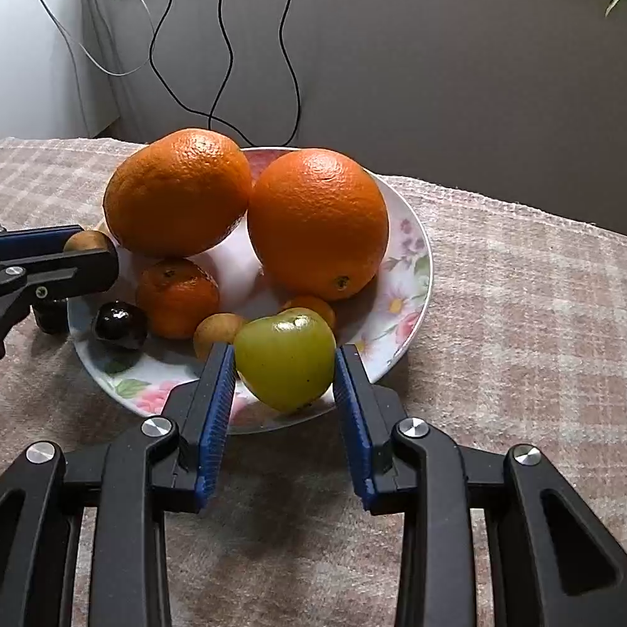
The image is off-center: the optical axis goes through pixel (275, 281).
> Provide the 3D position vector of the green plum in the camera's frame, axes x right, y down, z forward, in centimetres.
(0.2, 3.0, 11.0)
